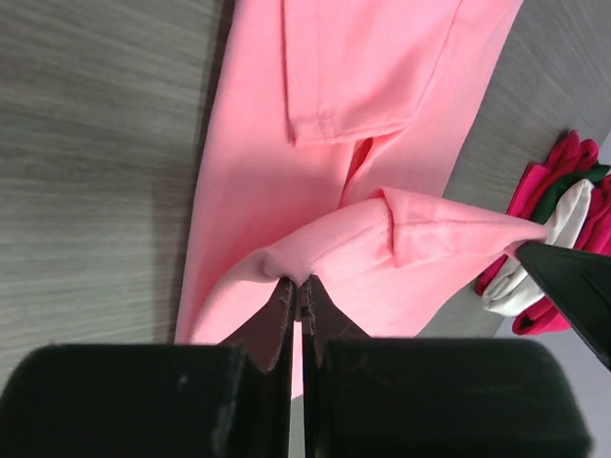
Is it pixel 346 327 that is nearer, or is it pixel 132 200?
pixel 346 327

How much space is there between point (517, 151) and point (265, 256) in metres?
0.333

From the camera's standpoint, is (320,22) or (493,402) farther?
(320,22)

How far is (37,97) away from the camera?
4.62 inches

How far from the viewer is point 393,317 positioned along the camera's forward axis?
0.272 m

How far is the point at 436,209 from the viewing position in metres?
0.218

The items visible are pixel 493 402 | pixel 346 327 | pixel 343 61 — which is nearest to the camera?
pixel 493 402

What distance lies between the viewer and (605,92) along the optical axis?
488mm

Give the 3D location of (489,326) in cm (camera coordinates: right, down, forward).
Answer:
(31.0, 16.4, 64.0)

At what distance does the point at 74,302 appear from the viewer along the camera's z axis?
0.154 meters

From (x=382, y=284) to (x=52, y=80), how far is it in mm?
192

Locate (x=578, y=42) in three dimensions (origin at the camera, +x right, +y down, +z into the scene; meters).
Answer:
(0.260, -0.178, 0.360)

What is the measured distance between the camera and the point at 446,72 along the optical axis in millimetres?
233

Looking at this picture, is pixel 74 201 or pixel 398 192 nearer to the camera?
pixel 74 201

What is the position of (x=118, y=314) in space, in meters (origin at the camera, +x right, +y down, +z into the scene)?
(-0.083, 0.038, 0.170)

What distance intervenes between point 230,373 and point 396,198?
0.616 feet

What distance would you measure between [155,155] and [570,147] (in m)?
0.466

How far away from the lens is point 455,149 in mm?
280

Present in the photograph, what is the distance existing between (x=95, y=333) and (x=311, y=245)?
10.2 cm

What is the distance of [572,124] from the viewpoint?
18.04 inches

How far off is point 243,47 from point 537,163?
1.332 ft

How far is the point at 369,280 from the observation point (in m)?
0.229

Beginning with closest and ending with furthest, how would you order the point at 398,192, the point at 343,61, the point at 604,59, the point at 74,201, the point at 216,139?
the point at 74,201 < the point at 216,139 < the point at 343,61 < the point at 398,192 < the point at 604,59
